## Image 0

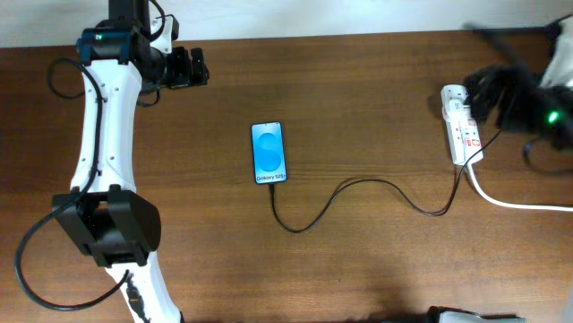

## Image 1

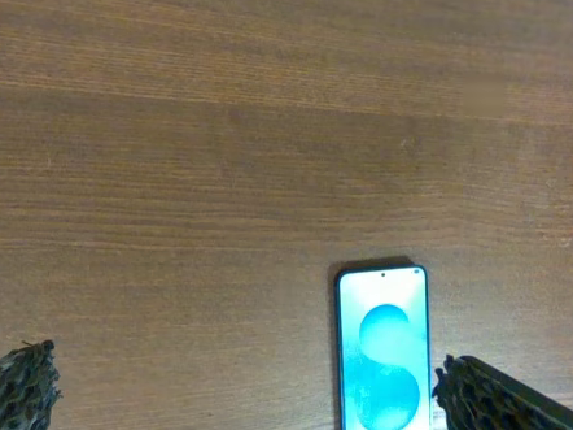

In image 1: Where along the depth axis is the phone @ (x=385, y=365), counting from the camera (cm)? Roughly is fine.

It's about 32 centimeters away.

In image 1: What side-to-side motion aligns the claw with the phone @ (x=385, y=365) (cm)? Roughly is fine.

10 centimeters right or so.

